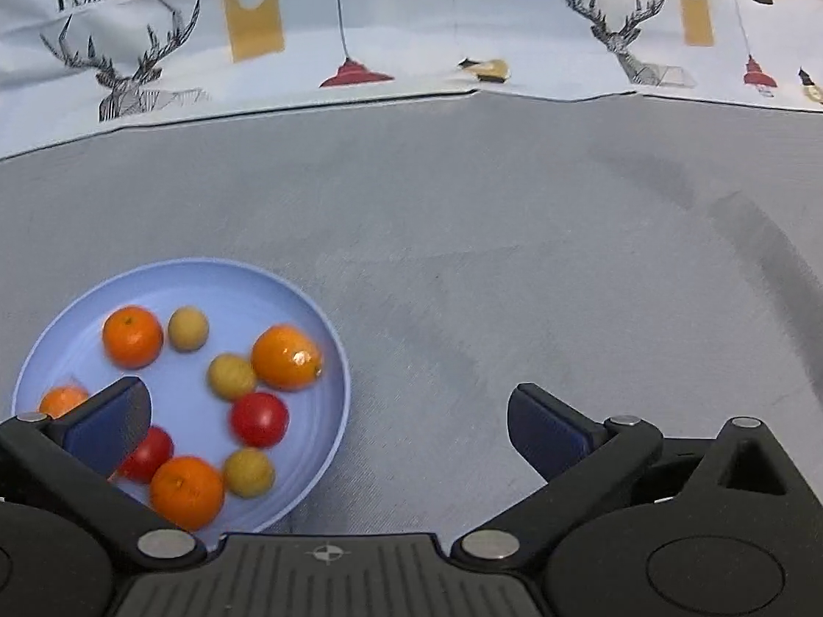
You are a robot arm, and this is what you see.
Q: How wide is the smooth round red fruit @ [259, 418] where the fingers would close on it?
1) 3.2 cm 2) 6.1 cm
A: 1
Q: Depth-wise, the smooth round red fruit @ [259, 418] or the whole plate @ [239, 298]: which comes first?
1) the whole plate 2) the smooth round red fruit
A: 2
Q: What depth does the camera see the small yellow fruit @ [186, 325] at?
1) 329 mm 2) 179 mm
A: 1
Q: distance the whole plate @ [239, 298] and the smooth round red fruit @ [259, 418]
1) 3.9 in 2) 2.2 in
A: 1
